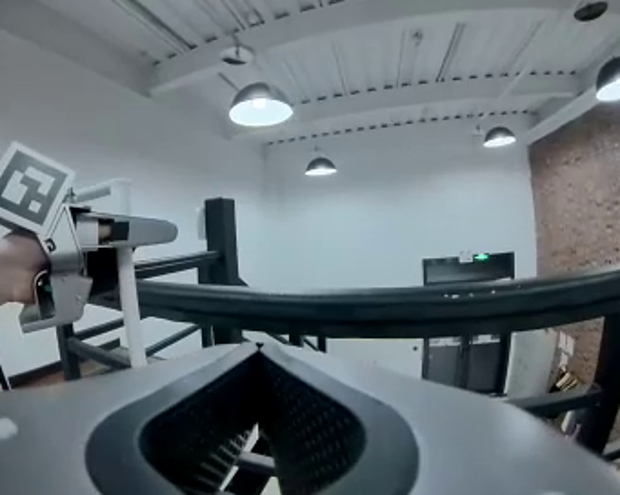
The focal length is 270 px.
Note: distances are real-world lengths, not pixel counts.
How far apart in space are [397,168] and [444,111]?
145.3 cm

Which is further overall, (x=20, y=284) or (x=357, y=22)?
(x=357, y=22)

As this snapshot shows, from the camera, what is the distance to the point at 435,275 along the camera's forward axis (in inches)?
229.34

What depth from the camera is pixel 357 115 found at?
3984 millimetres

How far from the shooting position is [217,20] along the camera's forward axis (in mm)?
1908

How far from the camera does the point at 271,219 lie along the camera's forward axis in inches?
243.01

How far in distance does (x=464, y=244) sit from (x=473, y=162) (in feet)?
5.43

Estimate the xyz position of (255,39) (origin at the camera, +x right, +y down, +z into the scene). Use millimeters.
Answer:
(-456, -1948, 2104)

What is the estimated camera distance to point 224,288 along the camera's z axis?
0.57 metres

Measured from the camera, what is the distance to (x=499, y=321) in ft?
1.39

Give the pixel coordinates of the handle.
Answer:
(126, 313)

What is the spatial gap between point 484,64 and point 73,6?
15.685 ft

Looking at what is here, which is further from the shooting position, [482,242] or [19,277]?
[482,242]

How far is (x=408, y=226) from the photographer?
5.61 metres

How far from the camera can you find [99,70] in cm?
178.6

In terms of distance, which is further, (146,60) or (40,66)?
(146,60)

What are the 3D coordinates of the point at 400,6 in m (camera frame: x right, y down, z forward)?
(0.863, -1.979, 1.797)

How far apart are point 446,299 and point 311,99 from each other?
4.21 m
